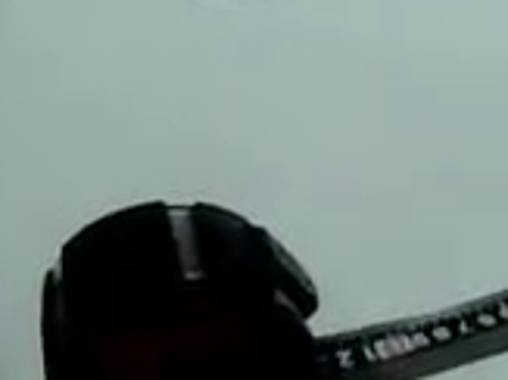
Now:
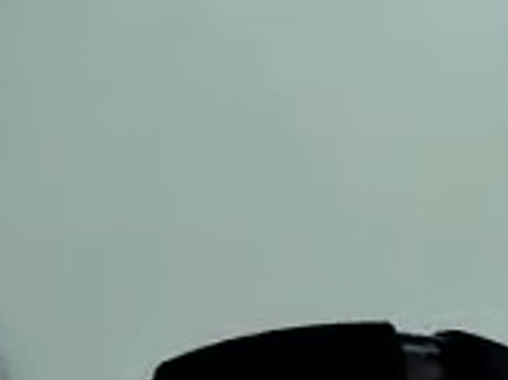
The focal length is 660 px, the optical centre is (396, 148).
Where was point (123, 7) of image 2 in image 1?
[9, 88]
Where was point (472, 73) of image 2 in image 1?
[269, 88]
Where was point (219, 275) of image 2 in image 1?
hidden
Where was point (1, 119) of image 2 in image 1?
out of view
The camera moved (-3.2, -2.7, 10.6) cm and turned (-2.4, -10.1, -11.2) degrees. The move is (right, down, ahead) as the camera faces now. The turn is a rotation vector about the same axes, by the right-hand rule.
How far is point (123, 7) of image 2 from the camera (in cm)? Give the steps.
Match in image 1: (9, 88)
Lens distortion: too large to triangulate
Depth ≈ 31.1 cm
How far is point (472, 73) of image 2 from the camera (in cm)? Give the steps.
Match in image 1: (269, 88)
Lens distortion: small
Without the rotation = (269, 88) rotated by (2.4, 10.1, 11.2) degrees = (402, 49)
Disparity in x = 402 − 472 = -70 px
Pixels from centre = 402 − 396 = 6 px
Depth = (focal length × move right − pixels from centre × move ahead) ÷ disparity = (660 × (-3.2) − 6 × 10.6) ÷ (-70) = (-2112 − 63.6) ÷ (-70) = -2175.6 ÷ (-70) = 31.1 cm
